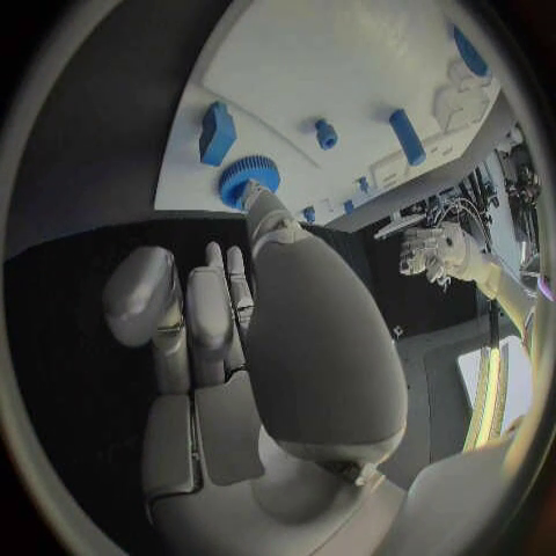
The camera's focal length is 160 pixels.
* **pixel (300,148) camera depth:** 10.8 cm
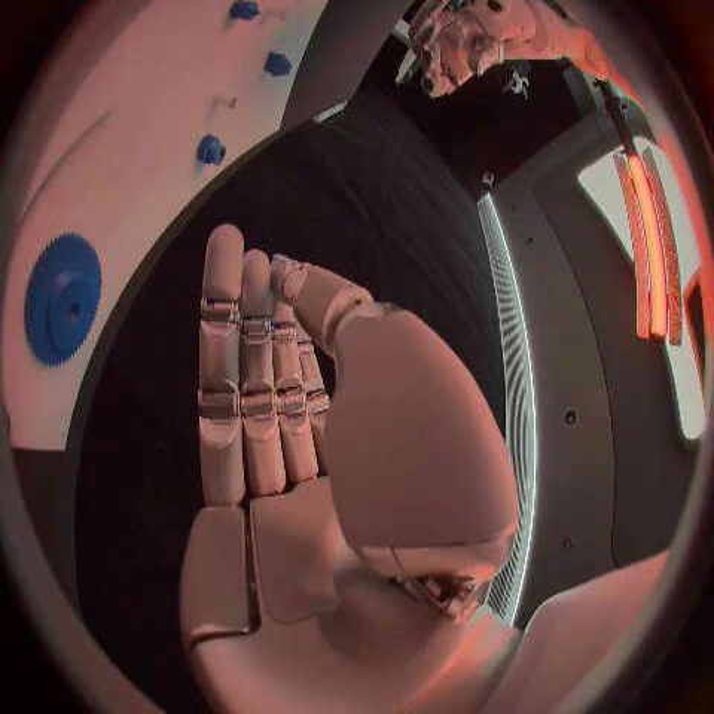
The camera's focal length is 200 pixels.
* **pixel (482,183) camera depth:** 192.3 cm
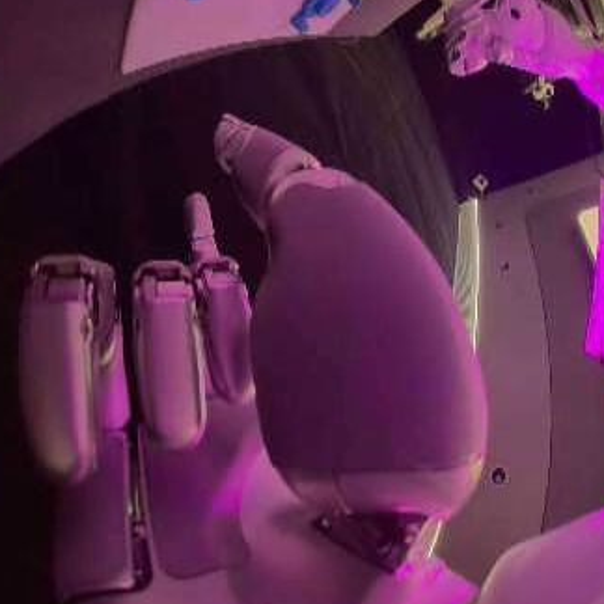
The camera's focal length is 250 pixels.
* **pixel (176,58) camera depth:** 16.7 cm
